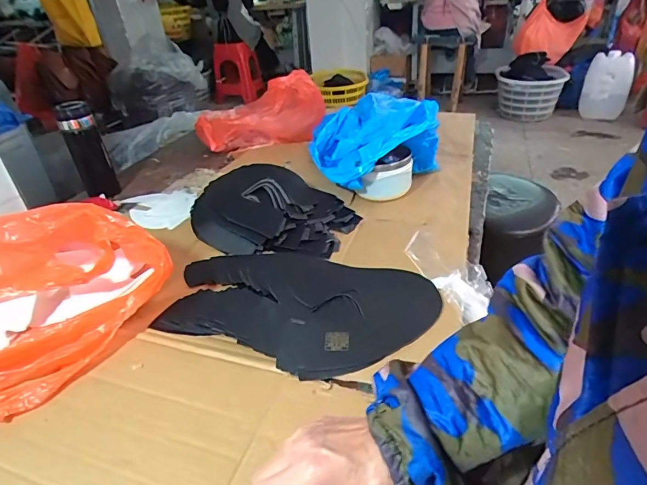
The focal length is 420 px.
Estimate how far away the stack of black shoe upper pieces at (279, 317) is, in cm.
57.3
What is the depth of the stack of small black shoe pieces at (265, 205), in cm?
76.2
